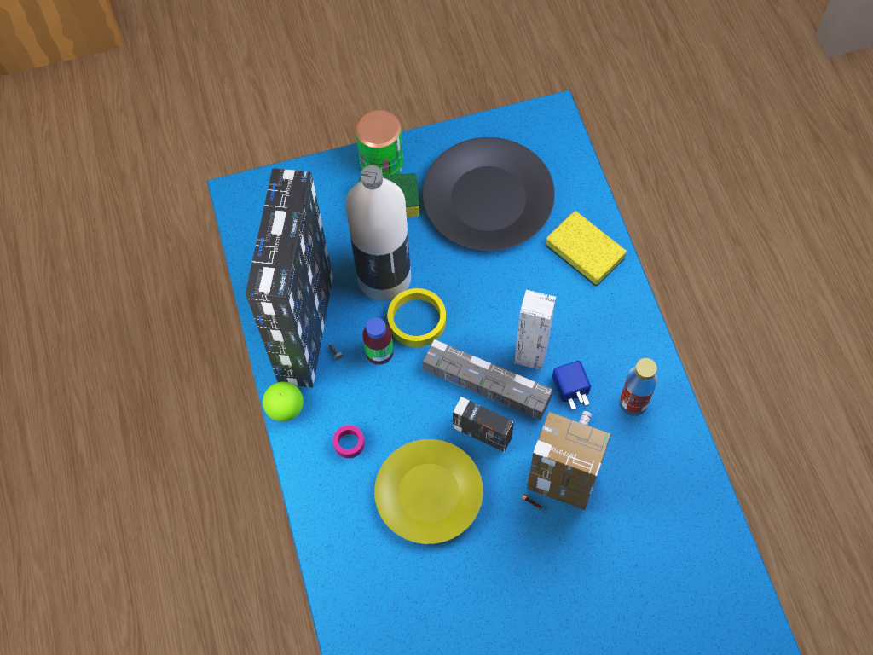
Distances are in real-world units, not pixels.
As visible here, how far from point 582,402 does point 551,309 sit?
191 mm

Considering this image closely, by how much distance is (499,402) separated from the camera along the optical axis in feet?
6.039

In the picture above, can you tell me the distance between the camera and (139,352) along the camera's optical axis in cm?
265.3

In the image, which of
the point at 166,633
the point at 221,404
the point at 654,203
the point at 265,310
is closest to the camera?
the point at 265,310

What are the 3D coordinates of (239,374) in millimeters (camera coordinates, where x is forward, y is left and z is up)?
(2626, 438, -105)

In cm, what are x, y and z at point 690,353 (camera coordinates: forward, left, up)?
(262.9, -56.3, -5.8)

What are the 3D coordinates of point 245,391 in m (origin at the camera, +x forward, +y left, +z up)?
(2.610, 0.420, -0.140)

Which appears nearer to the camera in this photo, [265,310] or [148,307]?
[265,310]

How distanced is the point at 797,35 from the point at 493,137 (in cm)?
133.2

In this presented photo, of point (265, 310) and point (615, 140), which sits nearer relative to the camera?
point (265, 310)

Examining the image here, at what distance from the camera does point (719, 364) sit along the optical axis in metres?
2.617

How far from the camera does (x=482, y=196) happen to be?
1997mm

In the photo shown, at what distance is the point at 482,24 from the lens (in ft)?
9.926

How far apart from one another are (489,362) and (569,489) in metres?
0.244

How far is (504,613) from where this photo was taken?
5.598 feet

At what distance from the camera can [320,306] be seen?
184.5 cm

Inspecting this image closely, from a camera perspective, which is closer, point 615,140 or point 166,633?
point 166,633

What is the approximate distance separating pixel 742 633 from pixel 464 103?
63.92 inches

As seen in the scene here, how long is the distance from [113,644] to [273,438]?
0.828m

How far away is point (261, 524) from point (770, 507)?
1.066 meters

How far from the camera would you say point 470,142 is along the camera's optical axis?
2.023 m

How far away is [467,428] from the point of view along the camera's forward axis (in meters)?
1.796

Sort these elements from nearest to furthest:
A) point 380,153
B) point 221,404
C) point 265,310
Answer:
point 265,310, point 380,153, point 221,404
